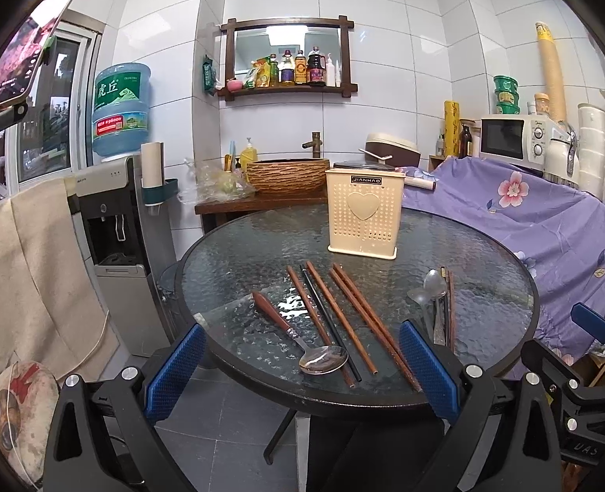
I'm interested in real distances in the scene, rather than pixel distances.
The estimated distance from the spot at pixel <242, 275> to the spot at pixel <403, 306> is 0.26 metres.
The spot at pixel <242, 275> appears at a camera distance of 0.40 metres.
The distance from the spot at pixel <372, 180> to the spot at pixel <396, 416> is 0.35 metres.
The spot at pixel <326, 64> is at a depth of 1.04 metres.
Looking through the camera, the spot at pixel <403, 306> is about 0.30 metres away.
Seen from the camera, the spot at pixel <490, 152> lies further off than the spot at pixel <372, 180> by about 0.48 metres.
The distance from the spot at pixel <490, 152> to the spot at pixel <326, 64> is 0.98 metres.
